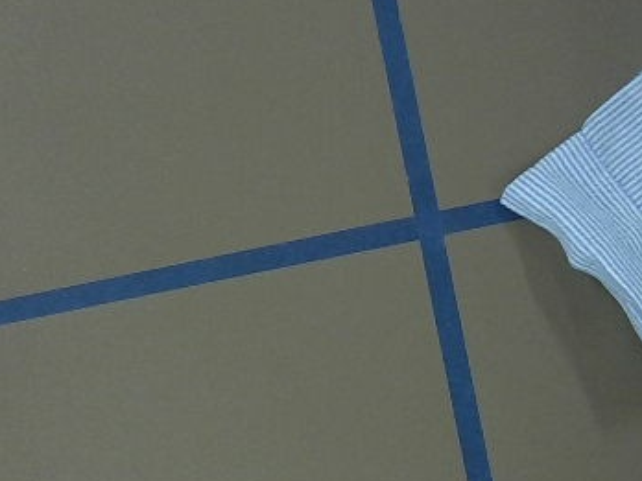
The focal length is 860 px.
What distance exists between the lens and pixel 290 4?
35.6cm

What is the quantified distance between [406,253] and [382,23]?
9.4 centimetres

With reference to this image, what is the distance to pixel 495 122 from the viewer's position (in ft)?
1.133

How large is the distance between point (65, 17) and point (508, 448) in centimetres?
25.4

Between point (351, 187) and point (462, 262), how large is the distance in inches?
2.14

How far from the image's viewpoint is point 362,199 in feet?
1.145

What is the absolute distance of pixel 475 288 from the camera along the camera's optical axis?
0.343 meters

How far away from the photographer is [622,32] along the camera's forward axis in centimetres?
34.2

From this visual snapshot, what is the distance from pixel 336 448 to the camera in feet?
1.135

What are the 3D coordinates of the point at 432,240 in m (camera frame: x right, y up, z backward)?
(0.045, 0.000, -0.346)

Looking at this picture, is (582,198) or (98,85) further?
(98,85)

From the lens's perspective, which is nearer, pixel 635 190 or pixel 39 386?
pixel 635 190

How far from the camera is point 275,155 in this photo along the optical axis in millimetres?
354

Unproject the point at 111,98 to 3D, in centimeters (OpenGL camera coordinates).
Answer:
(-8.6, 5.8, -36.1)

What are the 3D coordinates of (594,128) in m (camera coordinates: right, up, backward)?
(0.108, 0.044, -0.339)

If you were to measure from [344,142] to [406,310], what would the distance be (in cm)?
7.3

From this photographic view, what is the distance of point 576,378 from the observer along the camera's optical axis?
337 millimetres

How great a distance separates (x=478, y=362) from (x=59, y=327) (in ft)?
0.569

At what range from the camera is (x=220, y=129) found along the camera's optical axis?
14.03 inches

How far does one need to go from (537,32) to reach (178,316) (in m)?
0.185

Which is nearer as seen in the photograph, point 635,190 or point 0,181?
point 635,190
